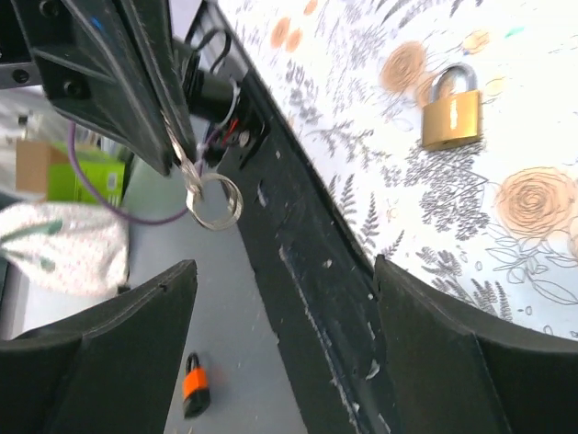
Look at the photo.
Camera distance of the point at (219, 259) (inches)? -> 18.2 in
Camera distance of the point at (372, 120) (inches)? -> 11.8 in
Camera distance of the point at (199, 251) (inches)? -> 20.1 in
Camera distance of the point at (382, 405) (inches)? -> 9.8 in
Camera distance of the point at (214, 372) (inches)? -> 16.7 in
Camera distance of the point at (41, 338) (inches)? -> 2.6 in
